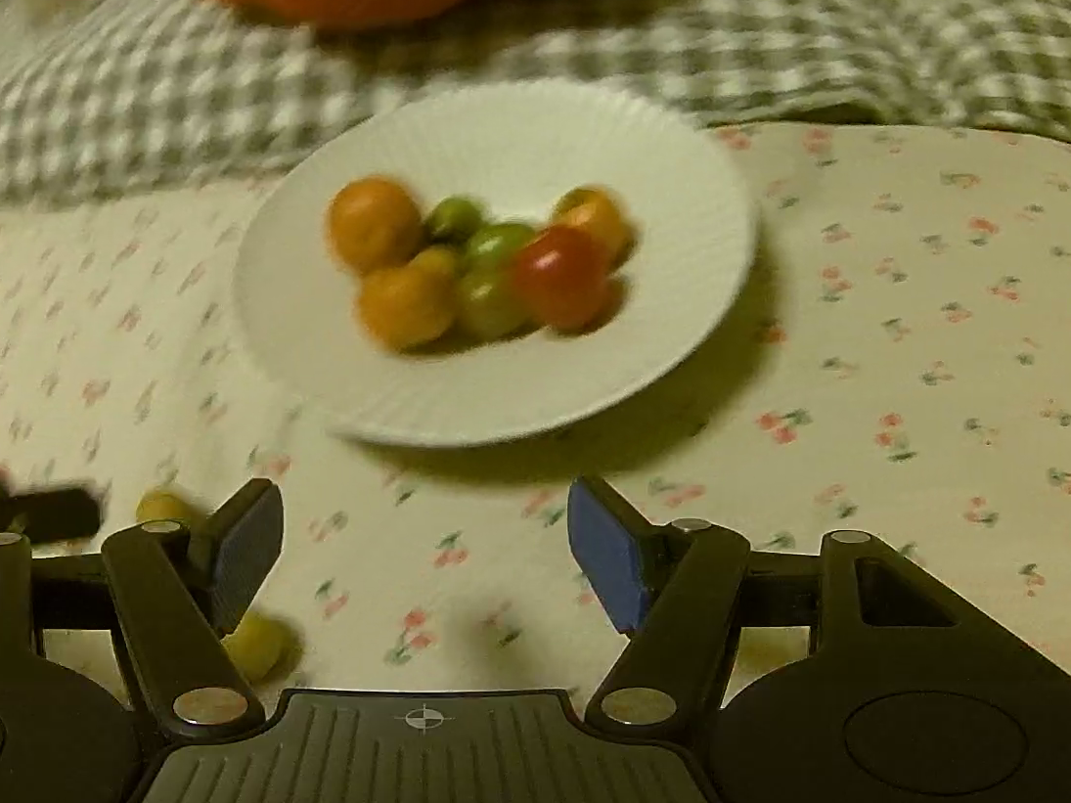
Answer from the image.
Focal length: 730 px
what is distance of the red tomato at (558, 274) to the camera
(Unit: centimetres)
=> 25.3 cm
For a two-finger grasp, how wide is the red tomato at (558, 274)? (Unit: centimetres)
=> 3.4 cm
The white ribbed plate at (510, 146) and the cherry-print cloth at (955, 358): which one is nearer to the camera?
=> The cherry-print cloth
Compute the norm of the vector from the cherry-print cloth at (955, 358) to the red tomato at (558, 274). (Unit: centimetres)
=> 16.3 cm
